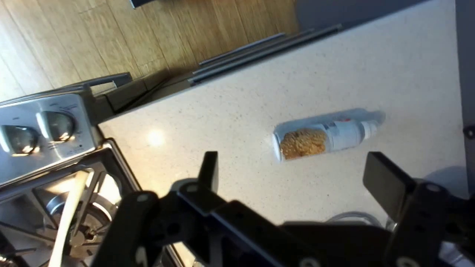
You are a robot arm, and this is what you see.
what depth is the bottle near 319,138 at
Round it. Approximately 0.48 m.
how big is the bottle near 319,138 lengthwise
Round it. Approximately 0.19 m.
